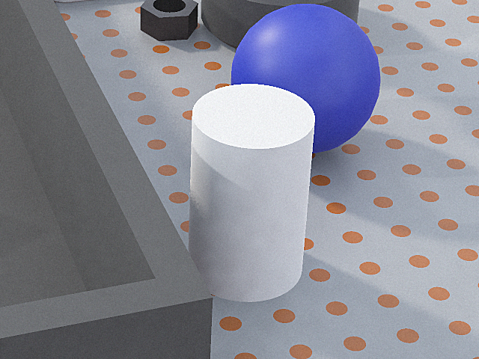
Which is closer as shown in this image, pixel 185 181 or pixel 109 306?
pixel 109 306

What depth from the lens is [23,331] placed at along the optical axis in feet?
1.38

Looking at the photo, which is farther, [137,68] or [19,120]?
[137,68]

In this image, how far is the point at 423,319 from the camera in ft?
1.80

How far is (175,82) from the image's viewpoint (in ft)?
2.26

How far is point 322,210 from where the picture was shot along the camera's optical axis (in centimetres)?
60.7

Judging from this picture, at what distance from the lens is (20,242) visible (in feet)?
1.88

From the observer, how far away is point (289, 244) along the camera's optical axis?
546 millimetres

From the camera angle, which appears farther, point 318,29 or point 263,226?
point 318,29

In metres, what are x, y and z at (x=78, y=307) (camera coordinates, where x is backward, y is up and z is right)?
(-0.430, -0.038, -0.048)

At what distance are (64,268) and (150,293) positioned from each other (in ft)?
0.43

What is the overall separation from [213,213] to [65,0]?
0.25m

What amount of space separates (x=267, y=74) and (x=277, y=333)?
121mm

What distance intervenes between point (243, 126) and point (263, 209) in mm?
31

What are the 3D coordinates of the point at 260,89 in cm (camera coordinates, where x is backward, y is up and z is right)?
(-54.9, 3.4, 0.8)

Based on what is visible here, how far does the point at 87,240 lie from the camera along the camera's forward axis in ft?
1.75

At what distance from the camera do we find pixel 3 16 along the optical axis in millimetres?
632
